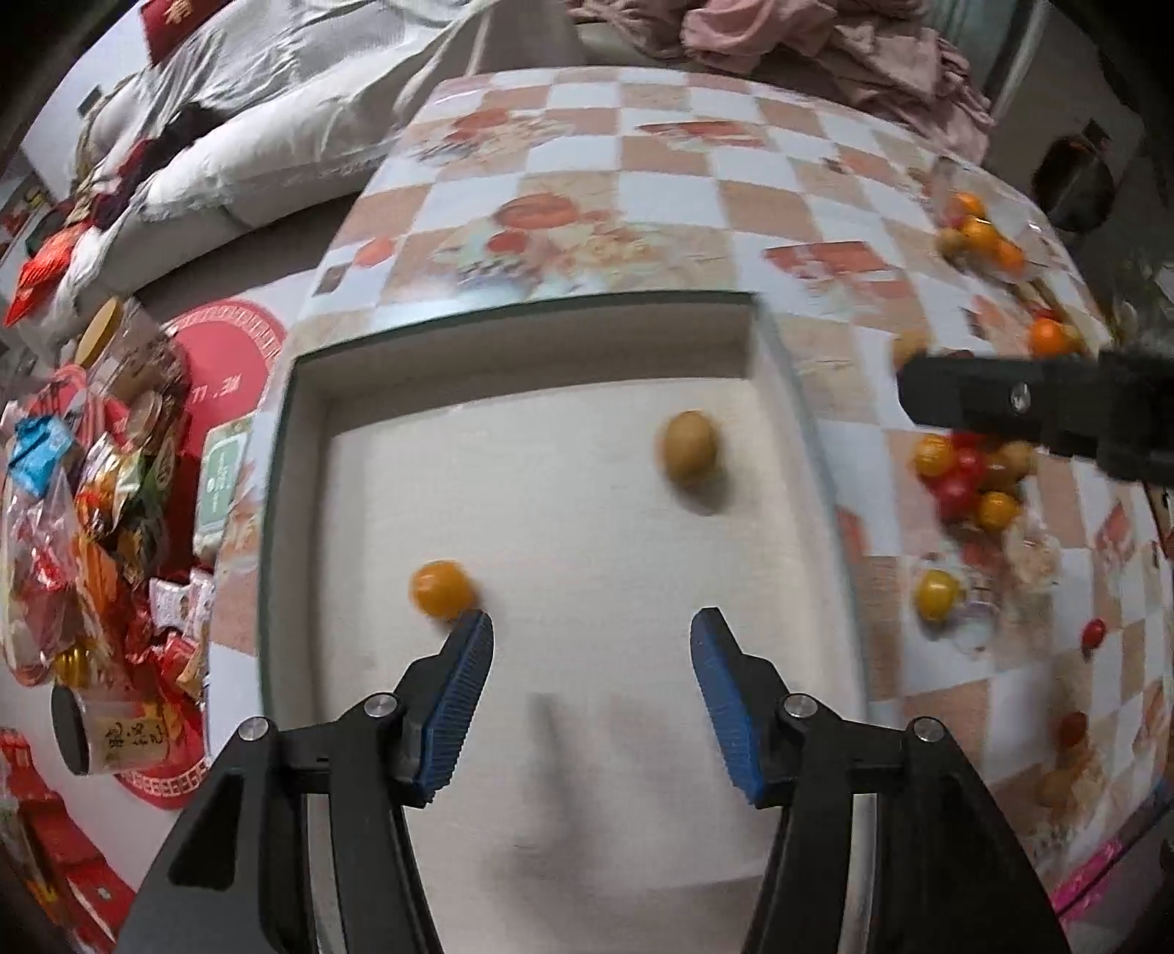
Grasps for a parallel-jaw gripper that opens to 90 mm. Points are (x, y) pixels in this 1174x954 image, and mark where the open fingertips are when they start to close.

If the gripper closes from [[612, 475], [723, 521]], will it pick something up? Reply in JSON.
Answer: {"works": false, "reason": "slips"}

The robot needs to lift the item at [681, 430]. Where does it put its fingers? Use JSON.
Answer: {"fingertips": [[632, 434], [738, 480]]}

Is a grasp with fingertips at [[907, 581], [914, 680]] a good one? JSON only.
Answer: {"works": false, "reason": "slips"}

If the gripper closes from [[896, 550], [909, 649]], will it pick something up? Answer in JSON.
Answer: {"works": false, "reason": "slips"}

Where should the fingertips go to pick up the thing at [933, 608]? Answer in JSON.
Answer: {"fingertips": [[921, 548], [931, 645]]}

